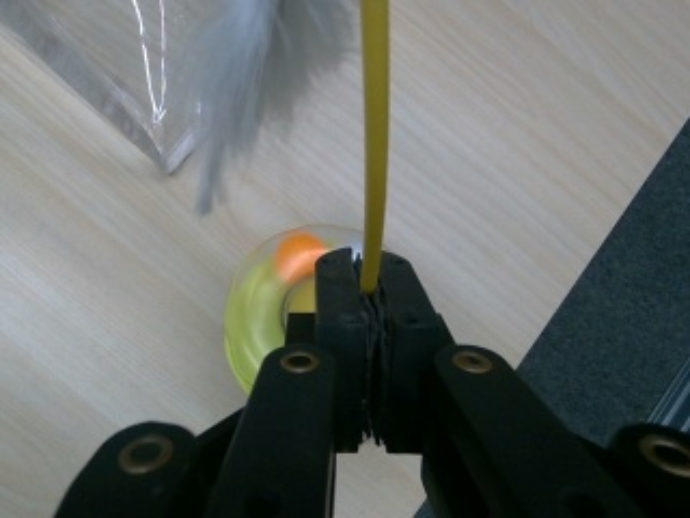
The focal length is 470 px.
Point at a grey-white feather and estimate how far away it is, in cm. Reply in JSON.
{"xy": [266, 44], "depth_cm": 29.2}
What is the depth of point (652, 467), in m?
0.06
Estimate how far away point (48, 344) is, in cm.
26.7
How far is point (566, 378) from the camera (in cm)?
94.2
